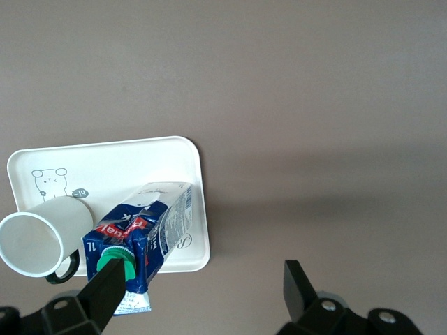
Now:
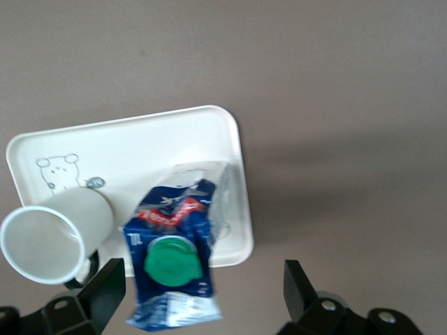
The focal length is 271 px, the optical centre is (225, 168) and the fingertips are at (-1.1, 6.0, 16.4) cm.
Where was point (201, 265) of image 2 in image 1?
[135, 269]
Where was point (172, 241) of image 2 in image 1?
[116, 250]
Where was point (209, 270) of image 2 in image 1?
[148, 274]
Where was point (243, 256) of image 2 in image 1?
[202, 264]
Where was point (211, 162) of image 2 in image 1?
[176, 183]
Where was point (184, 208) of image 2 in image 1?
[132, 225]
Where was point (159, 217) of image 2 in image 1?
[114, 230]
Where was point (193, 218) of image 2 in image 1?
[135, 234]
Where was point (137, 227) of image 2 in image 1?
[93, 238]
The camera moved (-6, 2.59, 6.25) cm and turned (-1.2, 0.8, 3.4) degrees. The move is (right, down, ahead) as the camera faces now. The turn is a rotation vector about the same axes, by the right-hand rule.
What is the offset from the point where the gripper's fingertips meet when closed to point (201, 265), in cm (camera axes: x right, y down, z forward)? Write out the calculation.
In image 1: (135, 269)
Lens distortion: small
Without the rotation = (135, 269) rotated by (1.2, -0.8, -3.4) degrees = (137, 268)
Disparity in x = 137 - 201 = -64 px
Pixels from centre = 137 - 225 = -88 px
Depth = (focal length * move right - pixels from centre * move ahead) / disparity = (271 * (-6) - (-88) * 6.25) / (-64) = (-1626 - (-550)) / (-64) = -1076 / (-64) = 16.8 cm
Right of the camera = (x - centre x) * depth / focal length = (201 - 225) * 16.8 / 271 = -1.5 cm
Down from the camera = (y - centre y) * depth / focal length = (265 - 168) * 16.8 / 271 = 6.0 cm
Offset = (right, down, depth) - fingertips = (-1.5, 6.0, 16.8) - (-1.1, 6.0, 16.4) = (-0.4, 0.0, 0.4) cm
Between the fingers? maybe
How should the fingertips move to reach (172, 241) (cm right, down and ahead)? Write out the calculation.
In image 1: (116, 250)
Lens distortion: small
Without the rotation = (116, 250) rotated by (1.2, -0.8, -3.4) degrees = (117, 251)
Disparity in x = 117 - 172 = -55 px
Pixels from centre = 117 - 225 = -108 px
Depth = (focal length * move right - pixels from centre * move ahead) / disparity = (271 * (-6) - (-108) * 6.25) / (-55) = (-1626 - (-675)) / (-55) = -951 / (-55) = 17.3 cm
Right of the camera = (x - centre x) * depth / focal length = (172 - 225) * 17.3 / 271 = -3.4 cm
Down from the camera = (y - centre y) * depth / focal length = (241 - 168) * 17.3 / 271 = 4.7 cm
Offset = (right, down, depth) - fingertips = (-3.4, 4.7, 17.3) - (-1.1, 6.0, 16.4) = (-2.3, -1.3, 0.9) cm
Between the fingers? maybe
